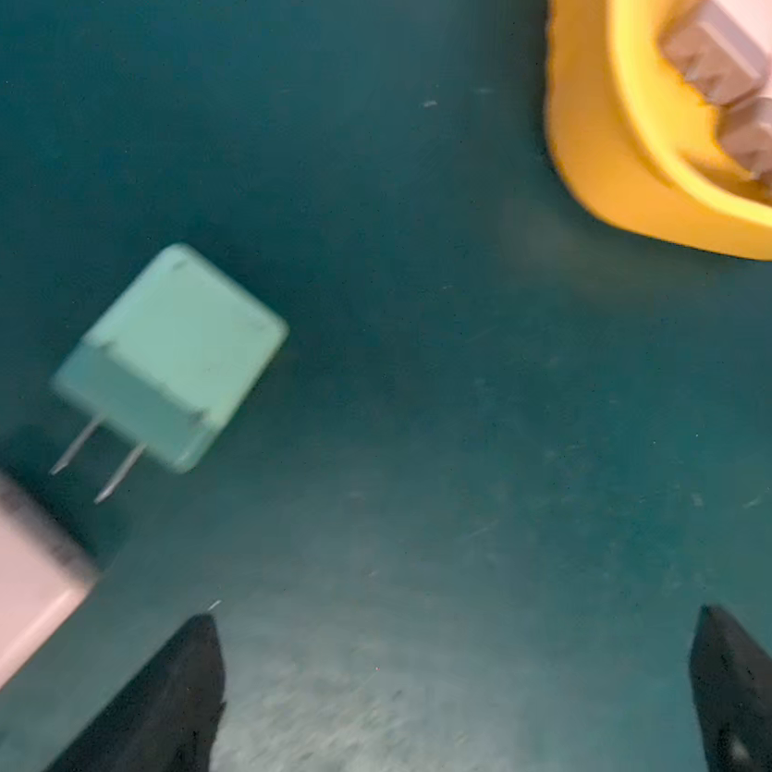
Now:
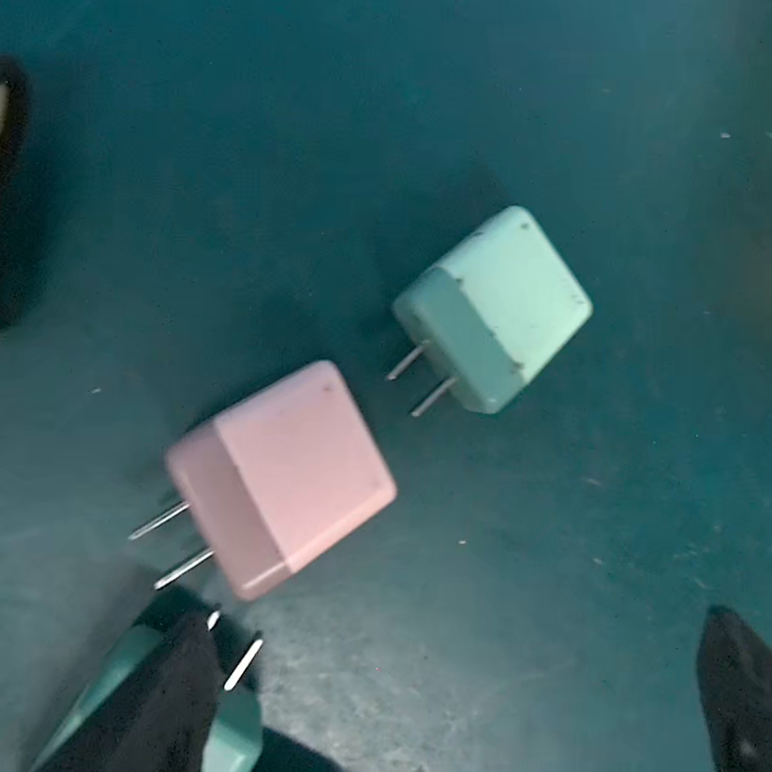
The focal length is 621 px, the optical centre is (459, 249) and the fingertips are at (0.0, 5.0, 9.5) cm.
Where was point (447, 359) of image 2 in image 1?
[123, 428]
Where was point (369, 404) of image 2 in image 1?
[55, 497]
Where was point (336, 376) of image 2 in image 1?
out of view
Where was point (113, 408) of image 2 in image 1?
out of view
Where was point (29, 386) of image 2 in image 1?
out of view
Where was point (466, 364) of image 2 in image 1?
[139, 430]
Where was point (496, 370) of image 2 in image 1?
[175, 426]
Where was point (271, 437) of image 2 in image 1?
out of view
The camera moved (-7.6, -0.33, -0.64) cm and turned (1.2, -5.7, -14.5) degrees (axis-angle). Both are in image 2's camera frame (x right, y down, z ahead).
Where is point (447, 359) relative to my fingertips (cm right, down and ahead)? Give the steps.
In image 1: (123, 428)
Lens distortion: small
Corrected for the turn = (123, 428) rotated by (-1.2, 5.7, 14.5) degrees = (164, 354)
Disparity in x = 164 - 447 = -283 px
Pixels from centre = 164 - 459 = -295 px
Depth = (focal length * move right - pixels from centre * move ahead) / disparity = (621 * (-7.6) - (-295) * (-0.64)) / (-283) = (-4719.6 - 188.8) / (-283) = -4908.4 / (-283) = 17.3 cm
Right of the camera: about -0.3 cm
Down from the camera: about 2.8 cm
From the fingertips = (right, down, depth) - fingertips = (-0.3, 2.8, 17.3) - (0.0, 5.0, 9.5) = (-0.3, -2.2, 7.8) cm
Would the fingertips close on that exact spot? no
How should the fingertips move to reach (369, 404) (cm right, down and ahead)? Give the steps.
In image 1: (55, 497)
Lens distortion: small
Corrected for the turn = (55, 497) rotated by (-1.2, 5.7, 14.5) degrees = (88, 400)
Disparity in x = 88 - 369 = -281 px
Pixels from centre = 88 - 459 = -371 px
Depth = (focal length * move right - pixels from centre * move ahead) / disparity = (621 * (-7.6) - (-371) * (-0.64)) / (-281) = (-4719.6 - 237.44) / (-281) = -4957.04 / (-281) = 17.6 cm
Right of the camera: about -2.6 cm
Down from the camera: about 4.1 cm
From the fingertips = (right, down, depth) - fingertips = (-2.6, 4.1, 17.6) - (0.0, 5.0, 9.5) = (-2.6, -0.9, 8.1) cm
Would the fingertips close on that exact spot? no
